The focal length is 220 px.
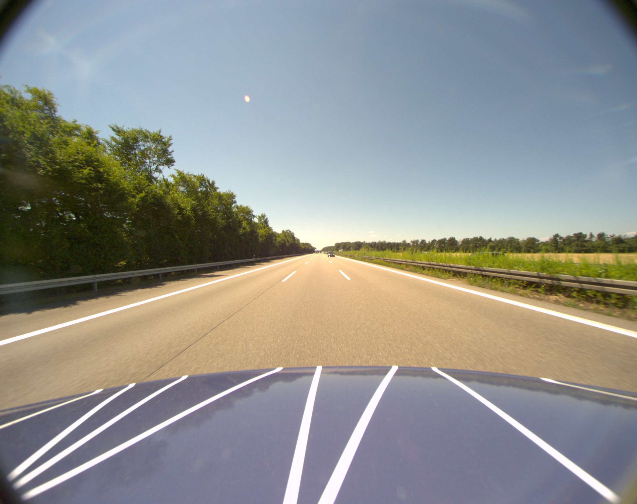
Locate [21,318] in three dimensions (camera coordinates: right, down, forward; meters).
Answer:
(-8.55, 1.82, 6.41)

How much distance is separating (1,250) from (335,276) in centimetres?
1424

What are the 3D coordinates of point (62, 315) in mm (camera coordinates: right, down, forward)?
(-7554, 1788, 6573)

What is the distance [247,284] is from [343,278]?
5.31 metres

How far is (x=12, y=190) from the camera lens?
26.1ft

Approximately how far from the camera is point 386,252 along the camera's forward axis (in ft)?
84.9

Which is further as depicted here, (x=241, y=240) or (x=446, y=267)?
(x=241, y=240)

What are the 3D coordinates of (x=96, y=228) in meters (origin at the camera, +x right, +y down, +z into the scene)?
(-11.67, -1.35, 11.71)

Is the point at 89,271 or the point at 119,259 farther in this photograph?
the point at 119,259

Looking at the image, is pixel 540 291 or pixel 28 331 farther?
pixel 540 291

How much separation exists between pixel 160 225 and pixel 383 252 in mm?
20643

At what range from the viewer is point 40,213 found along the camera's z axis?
11.2 metres

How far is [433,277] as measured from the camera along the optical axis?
12.1 m

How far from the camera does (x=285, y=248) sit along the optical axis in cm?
7529

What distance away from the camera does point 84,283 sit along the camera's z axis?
9.36 meters

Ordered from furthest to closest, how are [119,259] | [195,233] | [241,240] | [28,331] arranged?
1. [241,240]
2. [195,233]
3. [119,259]
4. [28,331]

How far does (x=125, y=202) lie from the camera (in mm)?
12187

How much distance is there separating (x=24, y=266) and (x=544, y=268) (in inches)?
741

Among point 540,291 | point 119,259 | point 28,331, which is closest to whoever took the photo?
point 28,331

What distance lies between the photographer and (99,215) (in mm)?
12137

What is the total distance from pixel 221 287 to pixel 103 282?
4.99 metres

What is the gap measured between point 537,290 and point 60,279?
19.1m

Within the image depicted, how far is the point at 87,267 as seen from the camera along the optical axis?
11.2 metres
